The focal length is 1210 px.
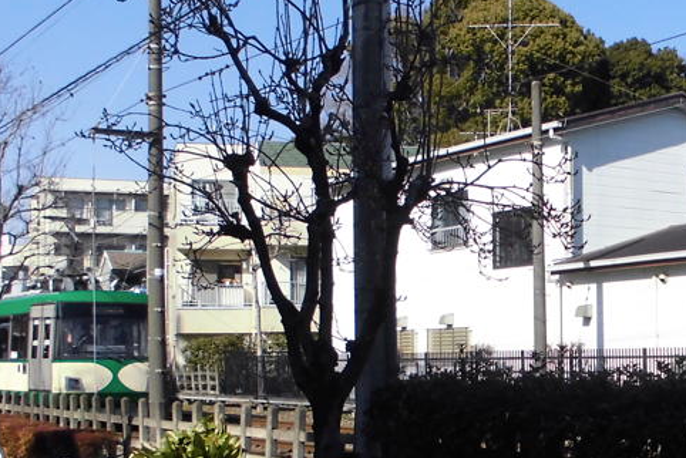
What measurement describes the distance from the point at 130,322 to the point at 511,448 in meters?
18.6

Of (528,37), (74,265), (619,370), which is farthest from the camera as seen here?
(74,265)

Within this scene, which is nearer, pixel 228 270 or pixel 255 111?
pixel 255 111

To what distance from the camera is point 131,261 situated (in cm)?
5427

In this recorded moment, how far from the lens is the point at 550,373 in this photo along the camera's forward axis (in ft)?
31.7

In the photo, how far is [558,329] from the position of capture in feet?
92.5

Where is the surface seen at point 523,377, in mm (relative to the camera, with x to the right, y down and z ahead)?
(1473, 1219, 9771)

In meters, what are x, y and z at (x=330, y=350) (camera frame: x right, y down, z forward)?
(-0.08, 0.86, 8.52)

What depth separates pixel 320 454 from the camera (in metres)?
8.71

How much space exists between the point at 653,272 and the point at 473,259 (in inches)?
223

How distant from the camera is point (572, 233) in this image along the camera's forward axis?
10.7 meters

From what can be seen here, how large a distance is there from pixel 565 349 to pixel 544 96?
21.5m

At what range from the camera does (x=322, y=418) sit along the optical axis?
8643 millimetres

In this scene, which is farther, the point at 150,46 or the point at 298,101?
the point at 150,46

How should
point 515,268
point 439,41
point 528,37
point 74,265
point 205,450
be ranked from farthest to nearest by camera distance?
point 74,265, point 528,37, point 515,268, point 205,450, point 439,41

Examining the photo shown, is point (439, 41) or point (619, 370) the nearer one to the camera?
point (619, 370)

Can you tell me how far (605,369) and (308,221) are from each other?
2.62 m

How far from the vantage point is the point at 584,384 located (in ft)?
29.2

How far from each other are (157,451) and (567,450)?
8086 mm

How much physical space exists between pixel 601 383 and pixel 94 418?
15.1 metres

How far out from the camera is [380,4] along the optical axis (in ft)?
36.6

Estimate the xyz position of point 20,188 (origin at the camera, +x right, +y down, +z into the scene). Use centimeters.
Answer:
(-487, -60, 1919)

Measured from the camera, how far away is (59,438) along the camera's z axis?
19534mm
